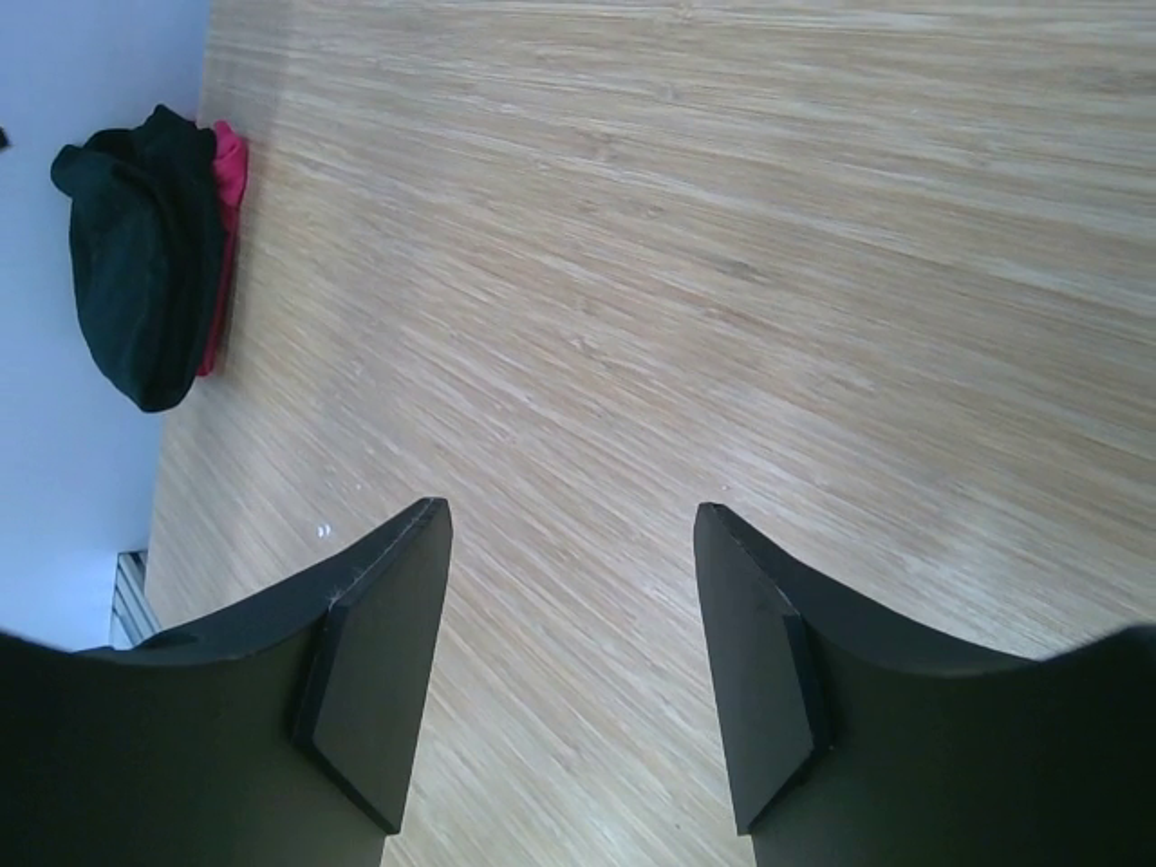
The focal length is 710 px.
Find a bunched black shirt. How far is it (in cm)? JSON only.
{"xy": [136, 253], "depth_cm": 52.0}
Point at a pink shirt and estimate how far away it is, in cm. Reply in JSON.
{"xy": [226, 206], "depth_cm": 54.0}
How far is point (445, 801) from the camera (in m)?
0.388
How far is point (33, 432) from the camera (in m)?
0.686
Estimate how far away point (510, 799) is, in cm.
35.0
